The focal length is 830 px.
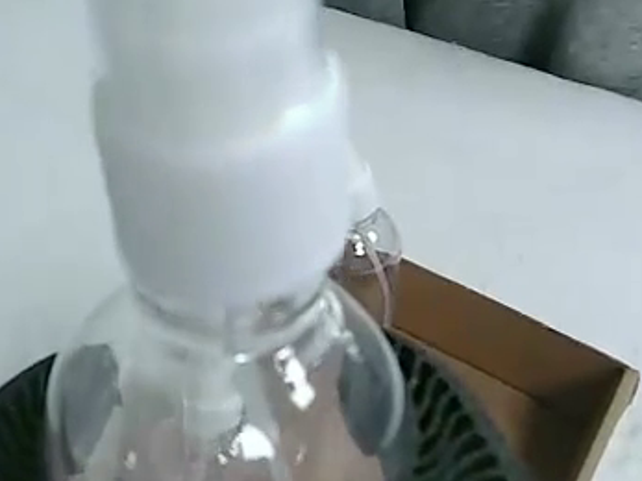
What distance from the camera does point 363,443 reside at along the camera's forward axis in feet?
0.350

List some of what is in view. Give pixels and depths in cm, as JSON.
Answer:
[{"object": "box", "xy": [526, 359], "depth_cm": 36.9}]

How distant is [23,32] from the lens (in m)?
0.575

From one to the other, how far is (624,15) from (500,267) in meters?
0.169

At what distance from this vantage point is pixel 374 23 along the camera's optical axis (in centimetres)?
58.6

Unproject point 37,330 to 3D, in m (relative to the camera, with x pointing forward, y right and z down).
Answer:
(0.419, -0.145, 0.046)

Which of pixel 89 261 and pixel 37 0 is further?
pixel 37 0

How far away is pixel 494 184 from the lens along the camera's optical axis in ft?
1.611

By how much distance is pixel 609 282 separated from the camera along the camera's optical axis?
1.472 feet

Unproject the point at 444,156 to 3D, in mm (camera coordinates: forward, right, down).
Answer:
(505, 73, -50)

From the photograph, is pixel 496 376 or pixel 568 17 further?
pixel 568 17

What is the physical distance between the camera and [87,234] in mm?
460

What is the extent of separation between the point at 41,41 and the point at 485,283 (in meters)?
0.347

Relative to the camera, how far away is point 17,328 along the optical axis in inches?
16.50

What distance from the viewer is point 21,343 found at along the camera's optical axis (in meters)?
0.414

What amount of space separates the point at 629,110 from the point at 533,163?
8.1 centimetres

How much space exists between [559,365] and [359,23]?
0.315 metres
